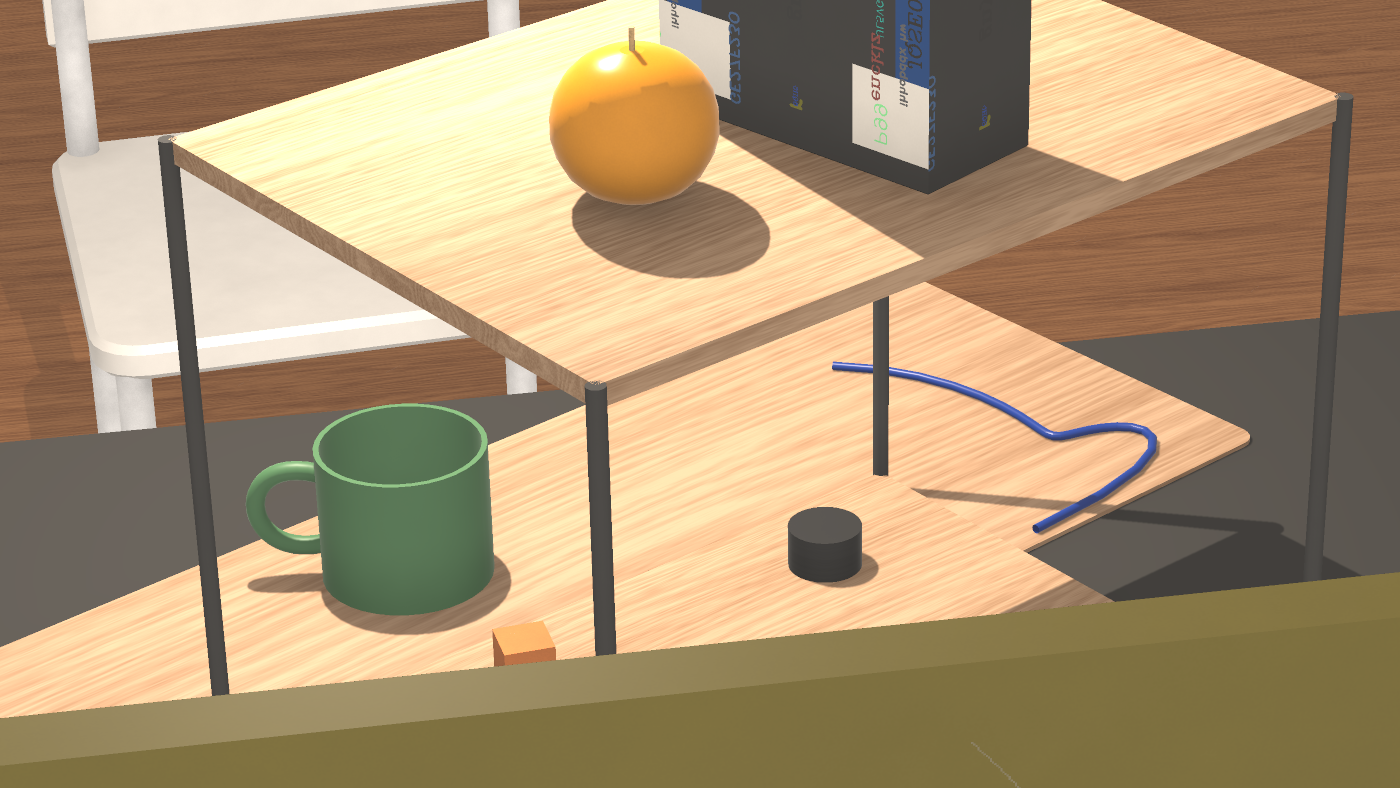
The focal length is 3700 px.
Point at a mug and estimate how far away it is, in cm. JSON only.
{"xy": [393, 524], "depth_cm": 187.1}
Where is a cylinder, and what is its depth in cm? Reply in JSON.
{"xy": [825, 544], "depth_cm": 188.4}
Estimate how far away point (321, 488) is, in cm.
188.8
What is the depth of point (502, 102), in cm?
164.8
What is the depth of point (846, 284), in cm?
147.8
